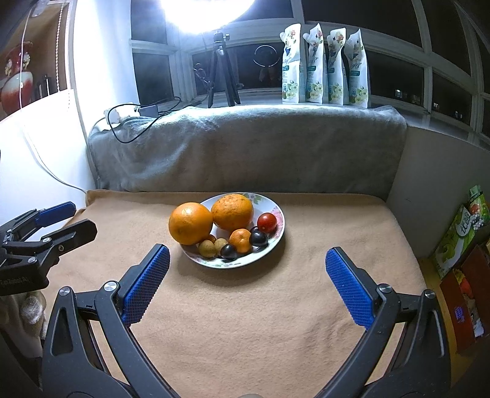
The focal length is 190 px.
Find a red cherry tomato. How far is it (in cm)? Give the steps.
Pixel: (267, 223)
Endpoints: (257, 223), (277, 223)
Apparent span = 277 − 257 = 20 px
Actual span ≈ 3.1 cm
Depth = focal length × actual span / apparent span = 190 × 3.1 / 20 = 29.4 cm
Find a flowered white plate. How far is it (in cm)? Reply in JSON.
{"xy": [273, 242], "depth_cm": 26.5}
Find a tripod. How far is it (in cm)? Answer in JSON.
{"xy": [228, 76], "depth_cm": 38.0}
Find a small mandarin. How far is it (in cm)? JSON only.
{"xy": [240, 240], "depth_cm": 27.0}
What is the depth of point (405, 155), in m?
0.279
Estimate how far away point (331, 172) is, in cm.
34.3
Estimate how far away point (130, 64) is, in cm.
53.1
